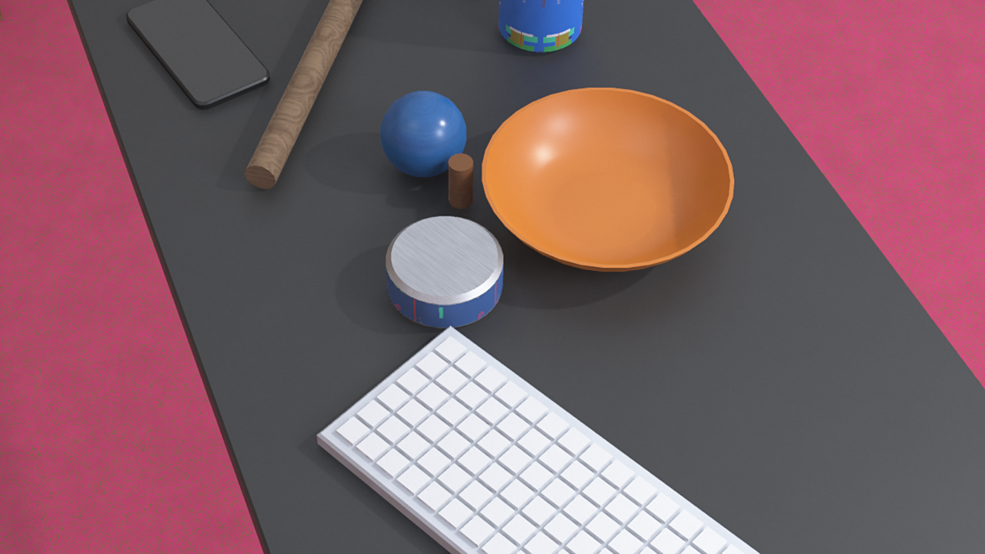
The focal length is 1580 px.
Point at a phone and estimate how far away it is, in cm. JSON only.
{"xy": [198, 50], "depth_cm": 132.3}
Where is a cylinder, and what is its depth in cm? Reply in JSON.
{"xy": [460, 181], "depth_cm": 119.7}
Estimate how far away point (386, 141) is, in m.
1.21
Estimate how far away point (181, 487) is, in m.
2.09
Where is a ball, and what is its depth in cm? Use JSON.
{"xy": [422, 133], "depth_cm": 119.2}
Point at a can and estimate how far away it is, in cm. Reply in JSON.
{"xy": [444, 271], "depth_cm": 113.2}
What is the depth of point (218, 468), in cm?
211.1
